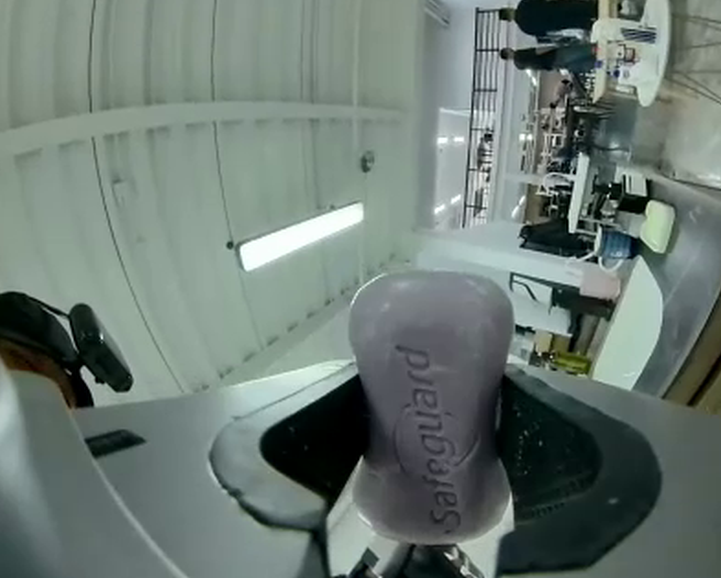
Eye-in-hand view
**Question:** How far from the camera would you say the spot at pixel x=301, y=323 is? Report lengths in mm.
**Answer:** 2725mm

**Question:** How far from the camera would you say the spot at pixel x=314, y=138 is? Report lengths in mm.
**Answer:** 2096mm

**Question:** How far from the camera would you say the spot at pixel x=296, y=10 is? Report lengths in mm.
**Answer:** 1443mm

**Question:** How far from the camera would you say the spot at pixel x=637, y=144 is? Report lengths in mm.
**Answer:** 1472mm

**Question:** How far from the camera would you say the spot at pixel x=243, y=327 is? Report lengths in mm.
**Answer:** 2220mm

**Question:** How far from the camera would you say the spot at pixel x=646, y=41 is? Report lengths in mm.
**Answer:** 356mm

